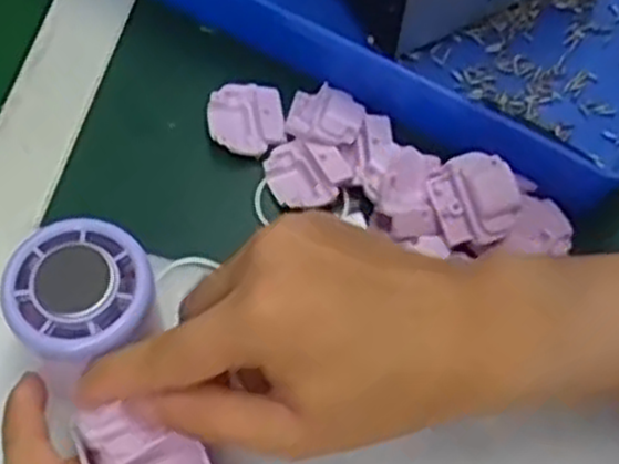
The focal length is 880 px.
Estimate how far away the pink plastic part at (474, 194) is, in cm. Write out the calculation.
Edge pixels: (428, 198), (522, 198)
Real span ≈ 4.0 cm
Apparent span = 522 - 428 = 94 px
Distance = focal length * real span / apparent span = 880 * 4.0 / 94 = 37.4 cm
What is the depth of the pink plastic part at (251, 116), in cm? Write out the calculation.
Edge pixels: (206, 119), (284, 119)
Real span ≈ 3.7 cm
Apparent span = 284 - 206 = 78 px
Distance = focal length * real span / apparent span = 880 * 3.7 / 78 = 41.7 cm
